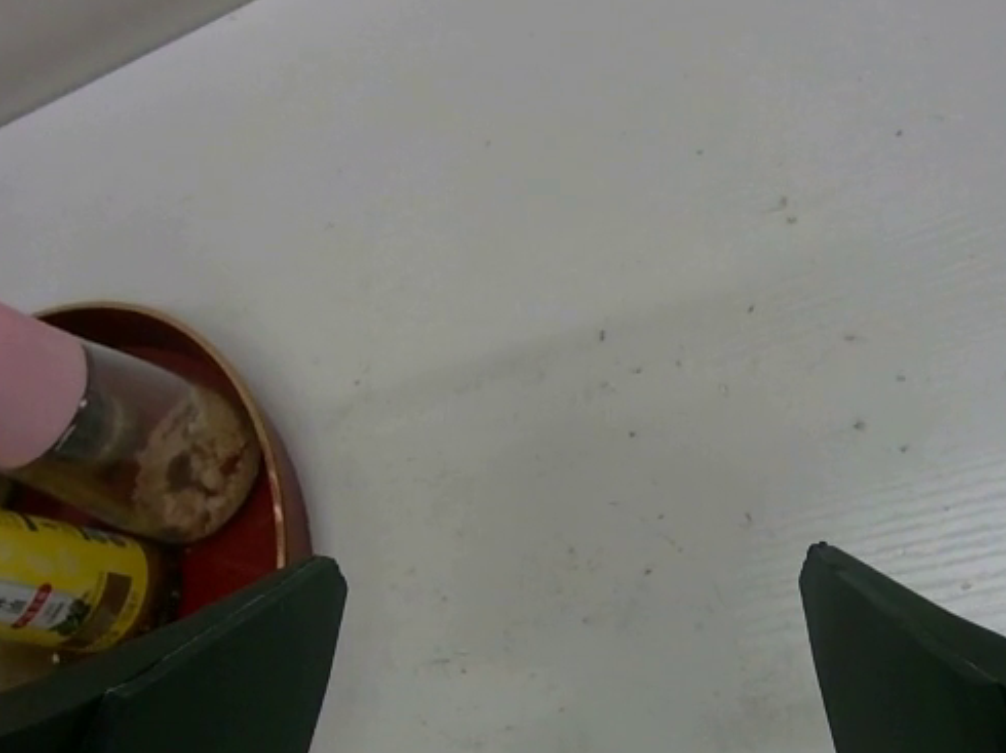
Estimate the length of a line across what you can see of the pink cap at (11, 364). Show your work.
Actual size ≈ 4.9 cm
Edge pixels: (11, 308), (11, 468)
Size in the image = 468 - 308 = 160 px
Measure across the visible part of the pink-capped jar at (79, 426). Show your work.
Actual size ≈ 5.2 cm
Edge pixels: (50, 494), (112, 349)
Size in the image = √((112 - 50)² + (494 - 349)²) = 158 px
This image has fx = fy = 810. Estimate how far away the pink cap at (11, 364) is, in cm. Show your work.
Distance from the camera = focal length · actual size / size in the image = 810 · 4.9 / 160 = 24.8 cm
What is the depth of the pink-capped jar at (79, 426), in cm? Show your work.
Distance from the camera = focal length · actual size / size in the image = 810 · 5.2 / 158 = 26.7 cm
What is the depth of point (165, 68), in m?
0.441
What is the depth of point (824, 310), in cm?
26.2
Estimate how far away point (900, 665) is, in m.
0.102
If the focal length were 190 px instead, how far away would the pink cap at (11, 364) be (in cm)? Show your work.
Distance from the camera = focal length · actual size / size in the image = 190 · 4.9 / 160 = 5.8 cm
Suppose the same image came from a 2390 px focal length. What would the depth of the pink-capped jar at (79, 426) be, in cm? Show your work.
Distance from the camera = focal length · actual size / size in the image = 2390 · 5.2 / 158 = 78.7 cm
